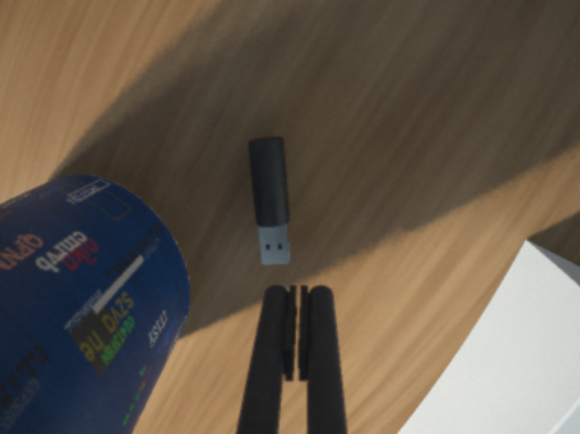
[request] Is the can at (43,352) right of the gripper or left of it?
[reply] left
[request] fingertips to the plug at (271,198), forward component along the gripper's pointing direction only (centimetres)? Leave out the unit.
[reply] 1.3
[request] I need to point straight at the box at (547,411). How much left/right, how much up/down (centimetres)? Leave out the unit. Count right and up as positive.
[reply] (+6.4, -1.9)
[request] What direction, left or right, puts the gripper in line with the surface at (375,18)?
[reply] right
